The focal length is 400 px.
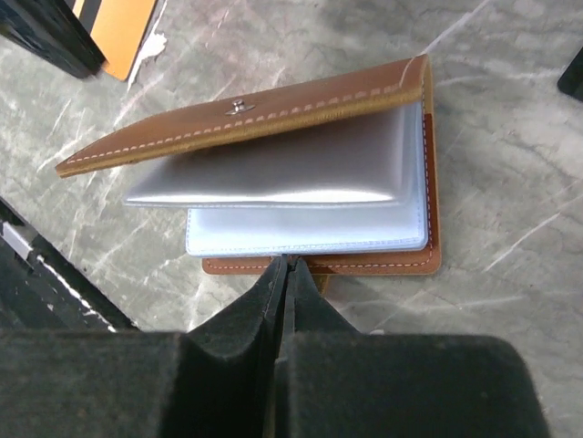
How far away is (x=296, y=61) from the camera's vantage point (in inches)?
6.67

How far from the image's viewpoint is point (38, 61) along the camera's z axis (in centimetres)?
23.6

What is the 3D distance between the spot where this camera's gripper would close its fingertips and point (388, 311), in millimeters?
44

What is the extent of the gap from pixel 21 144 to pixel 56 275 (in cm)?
8.4

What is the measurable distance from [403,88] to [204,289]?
0.143 metres

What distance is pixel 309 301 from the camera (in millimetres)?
98

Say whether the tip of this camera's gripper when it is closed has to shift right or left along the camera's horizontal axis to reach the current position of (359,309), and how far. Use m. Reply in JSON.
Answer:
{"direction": "right", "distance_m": 0.029}

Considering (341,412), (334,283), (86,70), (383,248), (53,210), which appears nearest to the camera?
(341,412)

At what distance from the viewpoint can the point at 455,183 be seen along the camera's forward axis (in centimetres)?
14.5

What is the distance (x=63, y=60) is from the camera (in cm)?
8.8

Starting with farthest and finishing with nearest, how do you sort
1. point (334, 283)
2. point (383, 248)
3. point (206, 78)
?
point (206, 78)
point (334, 283)
point (383, 248)

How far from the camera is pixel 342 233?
0.130 metres

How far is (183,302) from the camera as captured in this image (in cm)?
19.6

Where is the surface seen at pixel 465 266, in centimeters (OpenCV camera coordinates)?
(6.4, 1.8, 14.4)

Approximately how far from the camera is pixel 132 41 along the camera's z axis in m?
0.205

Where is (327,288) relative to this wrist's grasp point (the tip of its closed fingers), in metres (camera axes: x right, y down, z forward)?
(0.016, 0.011, 0.015)

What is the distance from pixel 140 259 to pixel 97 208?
0.132 ft

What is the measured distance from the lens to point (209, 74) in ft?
0.615

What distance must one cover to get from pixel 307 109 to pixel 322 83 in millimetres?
31

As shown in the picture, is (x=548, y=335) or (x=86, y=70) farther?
(x=548, y=335)

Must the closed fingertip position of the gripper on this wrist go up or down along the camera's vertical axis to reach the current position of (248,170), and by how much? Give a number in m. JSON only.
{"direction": "up", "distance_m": 0.033}

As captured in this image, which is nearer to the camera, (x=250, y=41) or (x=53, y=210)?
(x=250, y=41)

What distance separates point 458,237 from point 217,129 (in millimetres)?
98

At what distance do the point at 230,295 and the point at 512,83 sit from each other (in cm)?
14.3

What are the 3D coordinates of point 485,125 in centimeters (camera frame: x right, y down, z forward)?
(7.0, -3.4, 14.0)

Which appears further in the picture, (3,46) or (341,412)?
(3,46)

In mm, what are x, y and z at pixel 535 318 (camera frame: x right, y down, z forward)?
(85, 35, 135)
